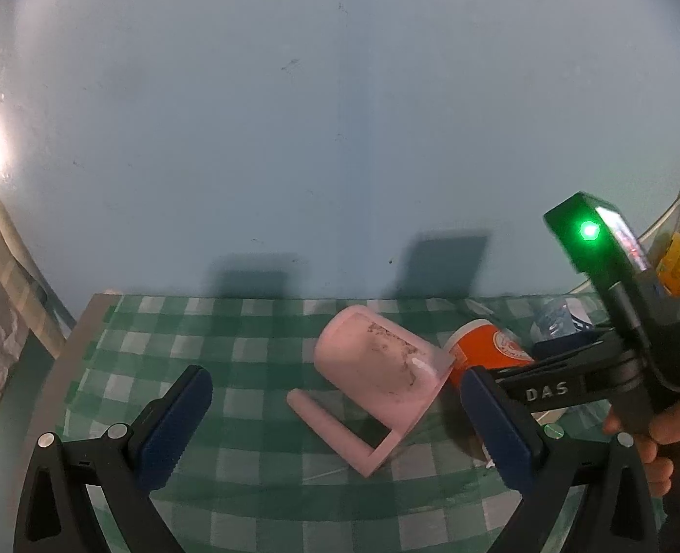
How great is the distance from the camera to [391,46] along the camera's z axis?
175 millimetres

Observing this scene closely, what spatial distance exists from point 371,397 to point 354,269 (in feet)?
0.495

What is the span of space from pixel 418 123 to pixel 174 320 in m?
0.320

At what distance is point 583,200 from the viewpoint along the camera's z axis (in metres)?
0.109

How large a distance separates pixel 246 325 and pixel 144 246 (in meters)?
0.152

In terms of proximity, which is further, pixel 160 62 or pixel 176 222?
pixel 176 222

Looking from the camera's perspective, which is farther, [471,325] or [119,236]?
[119,236]

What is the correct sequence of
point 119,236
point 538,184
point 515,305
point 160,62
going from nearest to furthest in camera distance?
point 160,62, point 538,184, point 119,236, point 515,305

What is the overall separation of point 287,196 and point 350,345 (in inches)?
5.61

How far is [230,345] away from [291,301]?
8.6cm

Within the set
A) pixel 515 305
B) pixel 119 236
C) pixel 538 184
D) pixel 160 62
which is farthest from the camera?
pixel 515 305

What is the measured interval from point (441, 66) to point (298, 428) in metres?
0.315

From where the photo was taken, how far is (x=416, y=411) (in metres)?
0.177

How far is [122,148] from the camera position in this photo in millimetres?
213

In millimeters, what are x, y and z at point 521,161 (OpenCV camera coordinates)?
(174, -111, 233)

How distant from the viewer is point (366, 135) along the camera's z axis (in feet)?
0.739

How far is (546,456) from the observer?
5.4cm

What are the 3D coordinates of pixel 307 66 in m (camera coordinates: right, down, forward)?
(-0.024, -0.160, 0.187)

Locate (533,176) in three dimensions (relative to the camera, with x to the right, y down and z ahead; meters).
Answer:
(0.194, -0.101, 0.242)

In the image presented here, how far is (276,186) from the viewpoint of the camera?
0.833 ft

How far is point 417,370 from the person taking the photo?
18.9 centimetres

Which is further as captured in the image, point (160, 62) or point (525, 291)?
point (525, 291)

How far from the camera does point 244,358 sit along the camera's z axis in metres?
0.272
